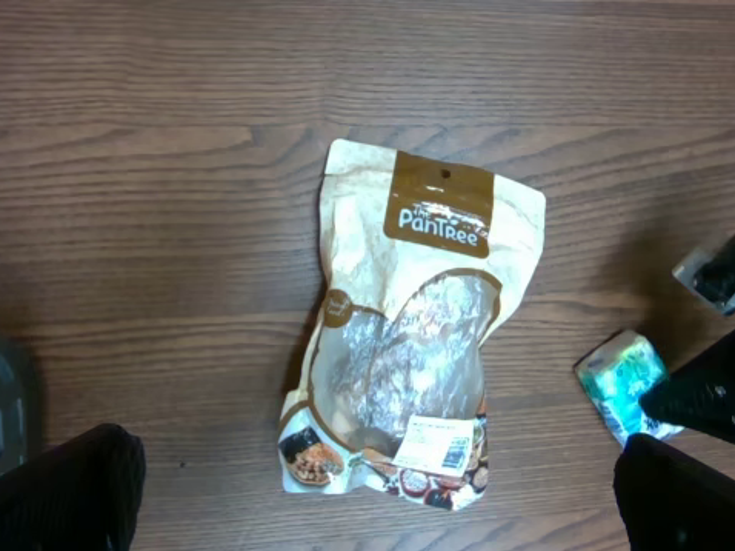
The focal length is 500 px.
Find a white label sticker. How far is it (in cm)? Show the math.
Position in the image: (437, 445)
Endpoints: (429, 471), (437, 419)
Size in the image = sqrt((437 - 429)^2 + (471 - 419)^2) = 53 px
Physical size: about 3.4 cm
Depth = focal length * physical size / size in the image = 500 * 3.4 / 53 = 32.1 cm
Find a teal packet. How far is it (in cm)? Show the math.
Position in the image: (621, 368)
Endpoints: (600, 413), (667, 371)
Size in the image = sqrt((667 - 600)^2 + (413 - 371)^2) = 79 px
Physical size: about 5.5 cm
Depth = focal length * physical size / size in the image = 500 * 5.5 / 79 = 34.8 cm
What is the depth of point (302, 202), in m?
0.333
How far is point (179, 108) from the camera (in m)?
0.320
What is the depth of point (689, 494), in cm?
7.4
